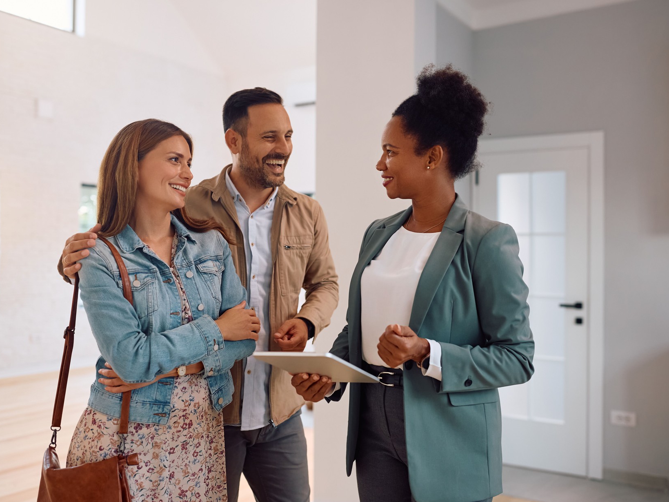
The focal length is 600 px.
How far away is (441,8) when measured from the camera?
159 inches

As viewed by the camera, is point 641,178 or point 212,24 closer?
point 641,178

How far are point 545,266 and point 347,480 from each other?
7.27ft

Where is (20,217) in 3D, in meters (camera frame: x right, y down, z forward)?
(-3.85, -0.41, 7.25)

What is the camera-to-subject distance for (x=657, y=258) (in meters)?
3.95

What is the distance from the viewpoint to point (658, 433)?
3.94 metres

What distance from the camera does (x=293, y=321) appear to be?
67.7 inches

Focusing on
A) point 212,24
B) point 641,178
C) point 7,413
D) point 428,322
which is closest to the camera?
point 428,322

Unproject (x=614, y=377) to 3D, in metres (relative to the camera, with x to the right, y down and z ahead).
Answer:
(1.88, 0.84, 4.08)

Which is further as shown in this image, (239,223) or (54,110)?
(54,110)

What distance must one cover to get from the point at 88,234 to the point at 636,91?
3.83m

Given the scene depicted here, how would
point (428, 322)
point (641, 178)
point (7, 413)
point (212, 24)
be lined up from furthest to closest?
point (212, 24) → point (7, 413) → point (641, 178) → point (428, 322)

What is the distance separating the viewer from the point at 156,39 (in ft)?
28.4

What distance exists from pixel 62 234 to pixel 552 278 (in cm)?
612

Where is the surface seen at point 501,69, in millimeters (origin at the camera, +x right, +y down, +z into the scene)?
(1232, -1339, 4457)

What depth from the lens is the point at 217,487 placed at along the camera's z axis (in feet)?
4.91

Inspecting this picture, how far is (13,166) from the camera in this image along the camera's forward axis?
7.18 m

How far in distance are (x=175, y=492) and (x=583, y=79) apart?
12.8 ft

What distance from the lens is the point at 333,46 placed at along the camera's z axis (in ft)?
9.88

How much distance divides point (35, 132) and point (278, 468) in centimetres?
698

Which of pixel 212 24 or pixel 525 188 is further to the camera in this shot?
pixel 212 24

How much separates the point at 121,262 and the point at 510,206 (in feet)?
11.6

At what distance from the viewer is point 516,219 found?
4.39 metres
